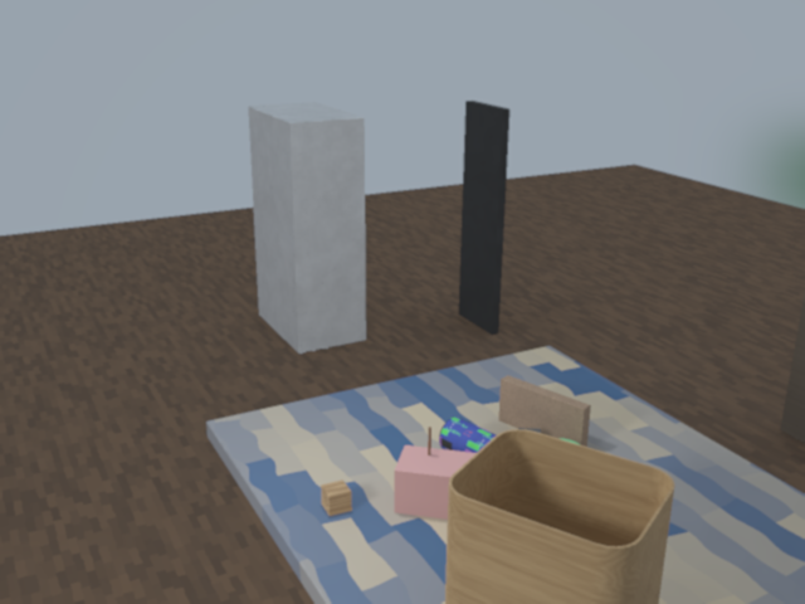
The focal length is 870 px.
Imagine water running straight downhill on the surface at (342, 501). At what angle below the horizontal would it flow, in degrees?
89

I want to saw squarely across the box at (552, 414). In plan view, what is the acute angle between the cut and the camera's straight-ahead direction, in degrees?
42

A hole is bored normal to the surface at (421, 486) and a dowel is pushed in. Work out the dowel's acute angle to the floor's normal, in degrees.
90

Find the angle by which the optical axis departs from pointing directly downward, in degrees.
70

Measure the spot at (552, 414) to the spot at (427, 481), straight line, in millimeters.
280

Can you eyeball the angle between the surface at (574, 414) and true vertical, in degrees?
1

